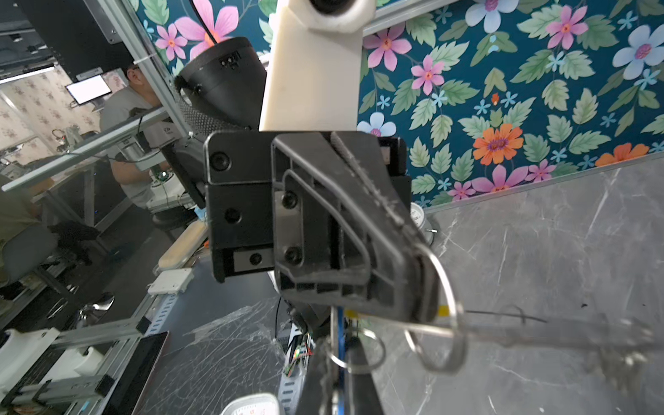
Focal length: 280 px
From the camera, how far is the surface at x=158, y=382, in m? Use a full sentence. In this image, the depth of the surface at x=158, y=382 is roughly 0.553 metres.
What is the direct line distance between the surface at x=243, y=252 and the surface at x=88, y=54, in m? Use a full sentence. The direct distance between the surface at x=243, y=252 and the surface at x=88, y=54 works out to 0.760 metres.
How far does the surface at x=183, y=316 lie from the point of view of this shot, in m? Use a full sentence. From the lens, the surface at x=183, y=316 is about 0.660 metres away.
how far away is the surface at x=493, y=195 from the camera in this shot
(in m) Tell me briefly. The surface at x=493, y=195 sits 0.612 metres from the camera.
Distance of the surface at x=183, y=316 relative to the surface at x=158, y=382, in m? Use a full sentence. Measured in 3D, the distance from the surface at x=158, y=382 to the surface at x=183, y=316 is 0.132 metres.
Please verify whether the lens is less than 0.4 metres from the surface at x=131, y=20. No.
